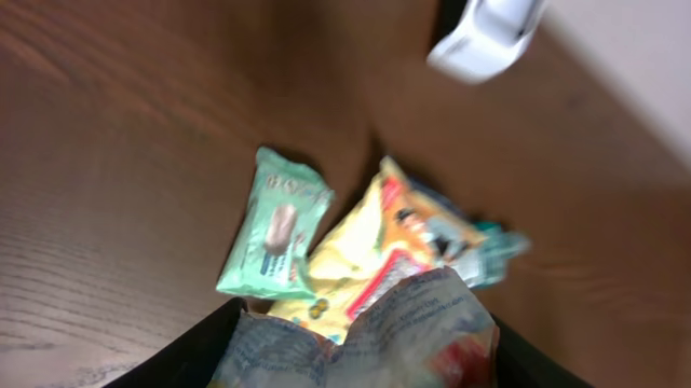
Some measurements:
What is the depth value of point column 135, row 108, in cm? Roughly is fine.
I'd estimate 27 centimetres.
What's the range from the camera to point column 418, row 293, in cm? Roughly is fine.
8 centimetres from the camera.
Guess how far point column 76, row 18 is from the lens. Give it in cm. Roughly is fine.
It's 26 centimetres away.
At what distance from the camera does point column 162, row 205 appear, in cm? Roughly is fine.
About 28 centimetres from the camera.
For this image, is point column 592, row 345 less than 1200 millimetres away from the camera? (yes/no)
Yes.
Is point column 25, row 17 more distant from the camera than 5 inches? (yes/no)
Yes.
